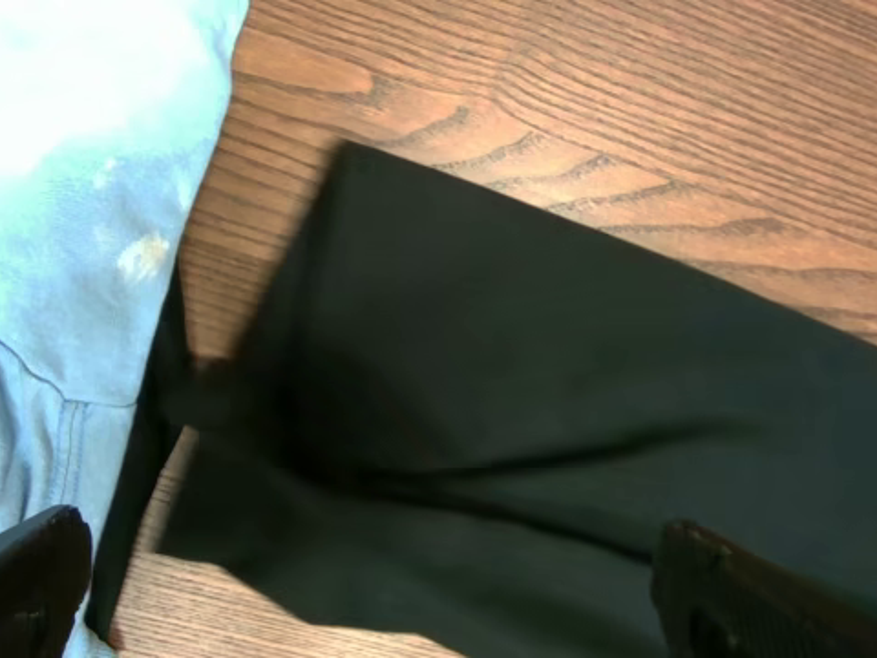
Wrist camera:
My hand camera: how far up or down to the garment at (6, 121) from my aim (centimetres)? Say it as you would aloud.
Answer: up: five centimetres
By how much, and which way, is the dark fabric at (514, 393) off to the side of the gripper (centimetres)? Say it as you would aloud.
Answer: right: six centimetres
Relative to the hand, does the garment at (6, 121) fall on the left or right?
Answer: left
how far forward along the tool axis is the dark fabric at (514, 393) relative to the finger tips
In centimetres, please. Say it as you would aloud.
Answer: fifteen centimetres
